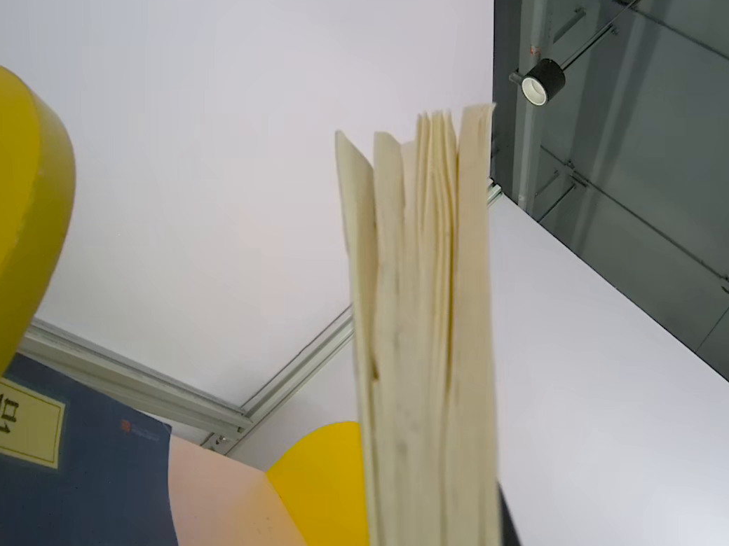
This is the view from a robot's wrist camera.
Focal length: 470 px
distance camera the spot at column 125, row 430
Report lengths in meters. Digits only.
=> 0.298
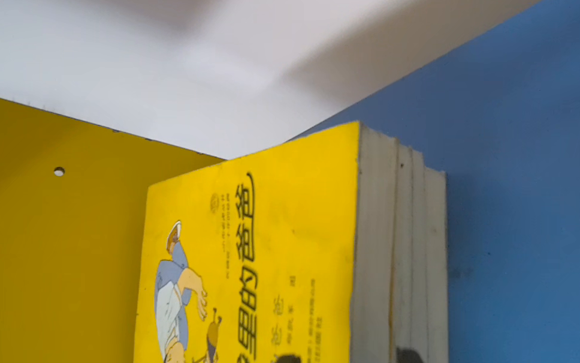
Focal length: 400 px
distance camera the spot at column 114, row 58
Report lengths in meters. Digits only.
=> 0.366
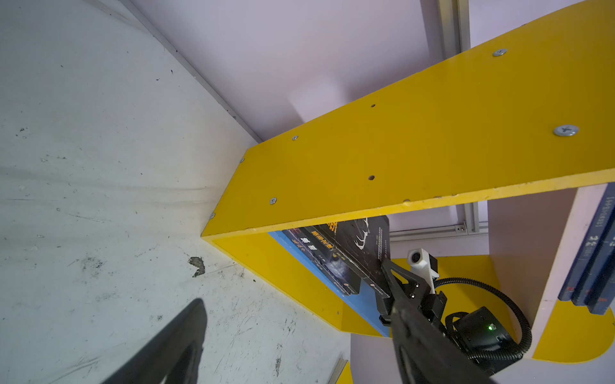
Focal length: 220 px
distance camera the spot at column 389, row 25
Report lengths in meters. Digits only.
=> 0.316
